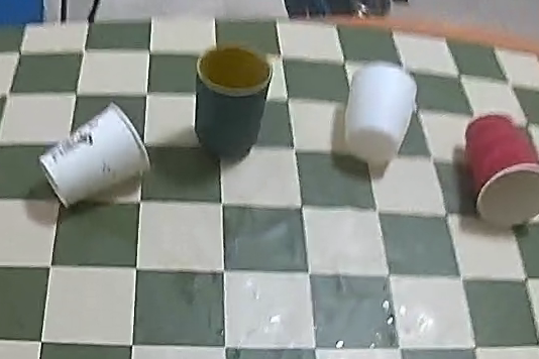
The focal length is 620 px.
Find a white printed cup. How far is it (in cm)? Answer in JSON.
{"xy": [93, 166], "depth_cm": 58.1}
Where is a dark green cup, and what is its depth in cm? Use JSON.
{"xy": [231, 99], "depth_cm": 56.4}
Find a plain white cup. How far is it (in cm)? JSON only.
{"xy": [376, 113], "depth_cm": 61.3}
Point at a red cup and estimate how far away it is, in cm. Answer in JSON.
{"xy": [506, 166], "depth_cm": 56.5}
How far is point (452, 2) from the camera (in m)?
2.069
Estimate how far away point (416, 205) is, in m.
0.633
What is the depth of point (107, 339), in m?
0.549
